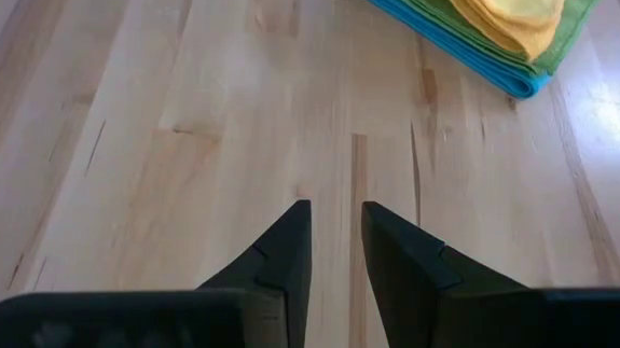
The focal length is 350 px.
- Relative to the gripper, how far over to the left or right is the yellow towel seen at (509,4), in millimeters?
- Around 133 millimeters to the right.
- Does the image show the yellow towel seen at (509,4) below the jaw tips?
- No.
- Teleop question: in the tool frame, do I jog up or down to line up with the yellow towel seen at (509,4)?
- You'd move up.
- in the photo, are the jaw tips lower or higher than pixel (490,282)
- In the photo, the jaw tips appear higher than pixel (490,282).
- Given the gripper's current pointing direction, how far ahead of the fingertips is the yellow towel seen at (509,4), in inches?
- 7.1 inches ahead.
